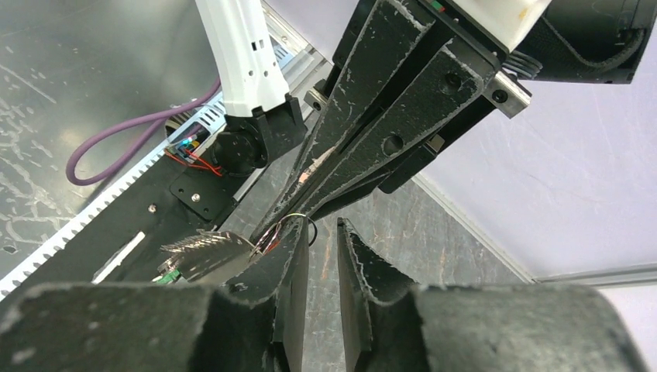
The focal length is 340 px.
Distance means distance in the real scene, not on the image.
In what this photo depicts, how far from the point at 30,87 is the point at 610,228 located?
95.9 centimetres

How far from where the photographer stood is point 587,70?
166 mm

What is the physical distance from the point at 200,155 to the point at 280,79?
0.557 ft

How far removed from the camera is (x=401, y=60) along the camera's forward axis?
0.125 m

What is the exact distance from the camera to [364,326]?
0.213ft

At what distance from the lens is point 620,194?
59.3cm

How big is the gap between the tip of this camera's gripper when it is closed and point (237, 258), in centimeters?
5.1

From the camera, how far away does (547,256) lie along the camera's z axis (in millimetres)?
777

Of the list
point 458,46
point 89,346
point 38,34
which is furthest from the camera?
point 38,34

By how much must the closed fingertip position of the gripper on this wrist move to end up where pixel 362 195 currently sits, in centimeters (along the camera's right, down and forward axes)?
(2.2, -1.2, 4.6)

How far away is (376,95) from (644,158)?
63.2cm

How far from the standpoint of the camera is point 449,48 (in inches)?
4.58

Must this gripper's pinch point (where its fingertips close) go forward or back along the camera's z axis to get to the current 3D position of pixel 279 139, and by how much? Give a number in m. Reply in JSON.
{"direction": "forward", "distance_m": 0.232}

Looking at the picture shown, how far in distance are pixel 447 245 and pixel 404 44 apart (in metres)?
0.608

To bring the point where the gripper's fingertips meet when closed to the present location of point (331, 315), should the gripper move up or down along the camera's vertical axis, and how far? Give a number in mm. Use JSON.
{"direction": "down", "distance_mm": 171}

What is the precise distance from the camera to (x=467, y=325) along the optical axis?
1.25 inches

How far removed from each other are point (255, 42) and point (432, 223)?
489 mm

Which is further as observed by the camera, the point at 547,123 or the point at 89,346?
the point at 547,123

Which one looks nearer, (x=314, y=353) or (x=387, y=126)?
(x=387, y=126)

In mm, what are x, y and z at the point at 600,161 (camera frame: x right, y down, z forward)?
(469, -44, 568)

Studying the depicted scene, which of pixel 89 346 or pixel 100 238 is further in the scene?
pixel 100 238

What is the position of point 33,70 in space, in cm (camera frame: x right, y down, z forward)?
(-34.9, -13.8, 39.6)

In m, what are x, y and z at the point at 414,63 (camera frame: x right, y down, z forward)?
(0.034, -0.049, 0.132)

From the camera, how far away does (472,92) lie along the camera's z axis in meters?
0.118

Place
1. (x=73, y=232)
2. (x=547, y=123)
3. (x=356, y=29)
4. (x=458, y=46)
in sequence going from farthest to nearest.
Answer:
(x=547, y=123), (x=73, y=232), (x=356, y=29), (x=458, y=46)

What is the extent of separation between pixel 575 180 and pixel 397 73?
64.5 centimetres

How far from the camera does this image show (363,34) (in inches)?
4.99
